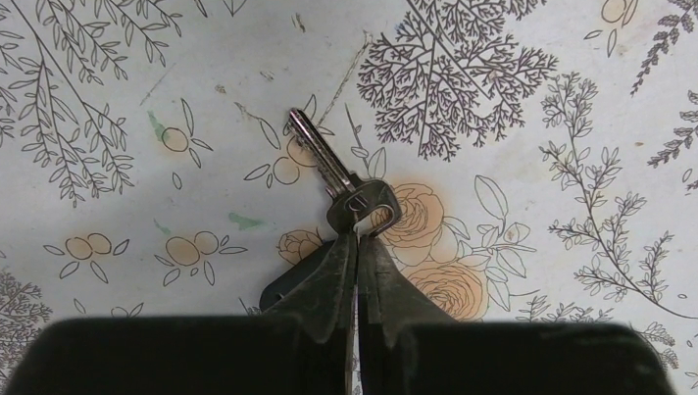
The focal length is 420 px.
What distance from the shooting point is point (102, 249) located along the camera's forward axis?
0.156m

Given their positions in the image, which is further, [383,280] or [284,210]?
[284,210]

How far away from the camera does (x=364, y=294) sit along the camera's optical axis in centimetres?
9.3

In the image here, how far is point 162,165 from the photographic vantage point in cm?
14.1

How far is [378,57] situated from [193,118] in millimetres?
61

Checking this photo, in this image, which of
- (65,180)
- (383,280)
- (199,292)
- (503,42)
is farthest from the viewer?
(199,292)

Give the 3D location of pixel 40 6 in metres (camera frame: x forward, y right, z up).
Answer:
(0.120, -0.086, 0.053)

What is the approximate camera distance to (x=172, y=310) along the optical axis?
0.546 ft

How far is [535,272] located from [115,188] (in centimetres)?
15.6

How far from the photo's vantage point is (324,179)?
143 millimetres

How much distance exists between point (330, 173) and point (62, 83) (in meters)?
0.085

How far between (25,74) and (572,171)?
0.577 feet

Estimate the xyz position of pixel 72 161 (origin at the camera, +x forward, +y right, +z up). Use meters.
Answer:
(0.141, -0.090, 0.012)

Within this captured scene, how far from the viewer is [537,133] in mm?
136

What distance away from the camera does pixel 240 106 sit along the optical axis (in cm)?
13.2

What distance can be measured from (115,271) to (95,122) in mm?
58

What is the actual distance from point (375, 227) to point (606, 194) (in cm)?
8.4

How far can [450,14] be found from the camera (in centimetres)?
12.0

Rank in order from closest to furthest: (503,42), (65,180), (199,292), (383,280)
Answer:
(383,280)
(503,42)
(65,180)
(199,292)

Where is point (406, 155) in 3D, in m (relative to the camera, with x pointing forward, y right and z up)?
(0.140, 0.019, 0.014)

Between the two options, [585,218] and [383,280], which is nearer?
[383,280]

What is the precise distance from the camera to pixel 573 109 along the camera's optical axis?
13.2 centimetres

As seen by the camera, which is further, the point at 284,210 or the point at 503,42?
the point at 284,210
